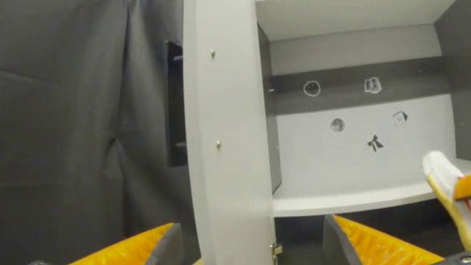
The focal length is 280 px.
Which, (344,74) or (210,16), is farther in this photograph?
(344,74)

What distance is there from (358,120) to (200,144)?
0.498 m

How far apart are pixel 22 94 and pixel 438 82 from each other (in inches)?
46.69

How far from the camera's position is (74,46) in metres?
0.853

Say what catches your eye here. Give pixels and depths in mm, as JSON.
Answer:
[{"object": "shoe cabinet", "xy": [347, 5], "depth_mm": 469}]

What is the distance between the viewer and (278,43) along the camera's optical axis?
2.135ft

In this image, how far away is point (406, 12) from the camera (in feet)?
1.595

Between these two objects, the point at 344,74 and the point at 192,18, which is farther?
the point at 344,74

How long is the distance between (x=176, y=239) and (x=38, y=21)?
95.8 cm

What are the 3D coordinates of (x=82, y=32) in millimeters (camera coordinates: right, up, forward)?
(-601, 404, 880)

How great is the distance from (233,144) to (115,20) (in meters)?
1.057

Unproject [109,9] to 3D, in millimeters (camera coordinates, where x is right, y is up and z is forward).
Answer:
(-565, 576, 996)

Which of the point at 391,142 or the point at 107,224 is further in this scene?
the point at 107,224

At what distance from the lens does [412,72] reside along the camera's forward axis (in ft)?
1.838

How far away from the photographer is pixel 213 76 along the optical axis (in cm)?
26.3

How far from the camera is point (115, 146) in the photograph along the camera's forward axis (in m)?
1.042

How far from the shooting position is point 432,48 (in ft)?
1.775

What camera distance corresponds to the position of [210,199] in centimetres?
24.1
